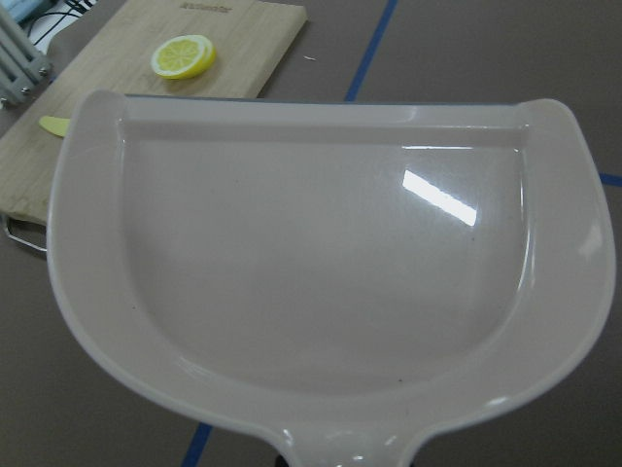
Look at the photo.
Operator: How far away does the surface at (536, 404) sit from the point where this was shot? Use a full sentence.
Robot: The distance between the lens and the surface at (536, 404) is 10.9 inches.
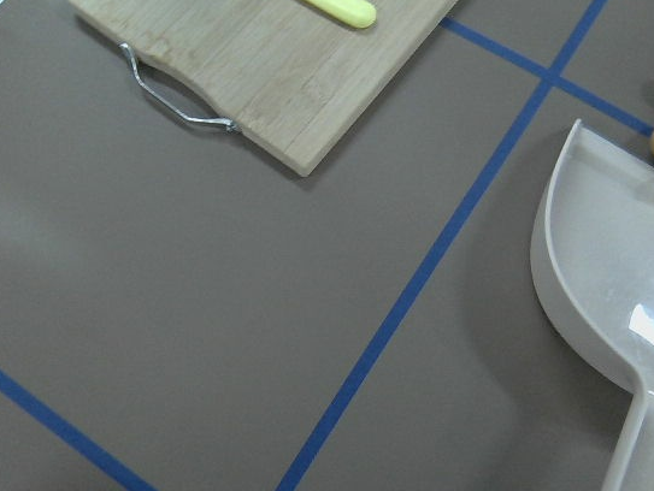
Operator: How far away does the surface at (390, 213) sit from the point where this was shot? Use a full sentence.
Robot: The distance between the lens and the surface at (390, 213) is 15.7 inches.
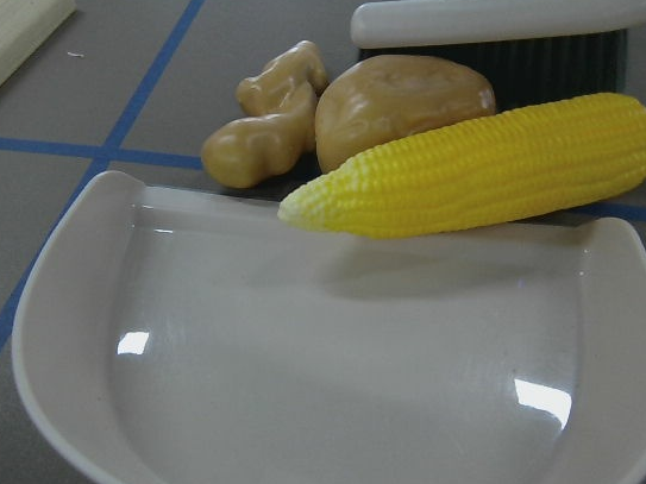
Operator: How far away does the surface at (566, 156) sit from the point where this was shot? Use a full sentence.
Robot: The distance between the lens and the surface at (566, 156) is 9.5 inches.
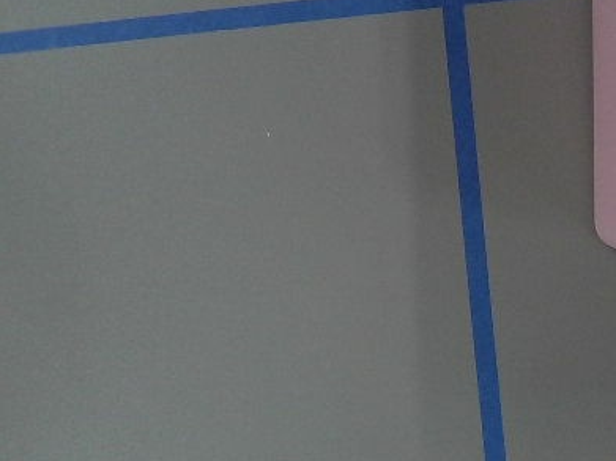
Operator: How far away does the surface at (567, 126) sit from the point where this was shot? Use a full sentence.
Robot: The distance between the lens and the surface at (567, 126) is 13.1 inches.
